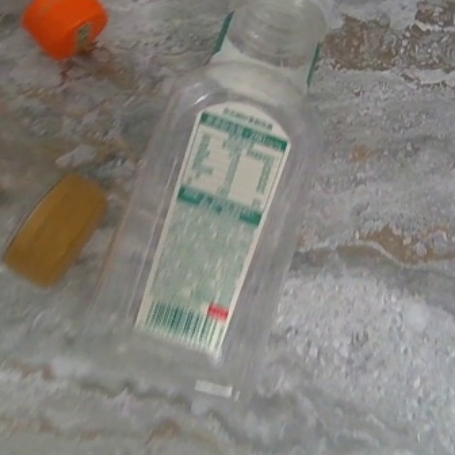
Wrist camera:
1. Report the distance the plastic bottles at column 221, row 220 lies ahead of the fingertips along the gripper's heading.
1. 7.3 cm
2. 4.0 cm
1. 7.3 cm
